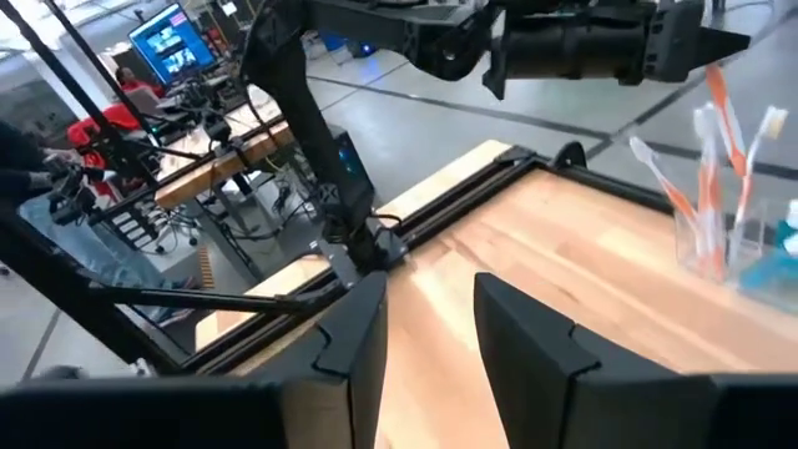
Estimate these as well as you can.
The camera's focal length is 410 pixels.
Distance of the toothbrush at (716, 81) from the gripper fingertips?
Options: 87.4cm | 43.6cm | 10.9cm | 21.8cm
43.6cm
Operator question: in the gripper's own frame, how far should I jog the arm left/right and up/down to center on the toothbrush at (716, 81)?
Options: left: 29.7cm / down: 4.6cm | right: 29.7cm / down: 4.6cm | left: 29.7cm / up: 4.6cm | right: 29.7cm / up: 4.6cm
right: 29.7cm / up: 4.6cm
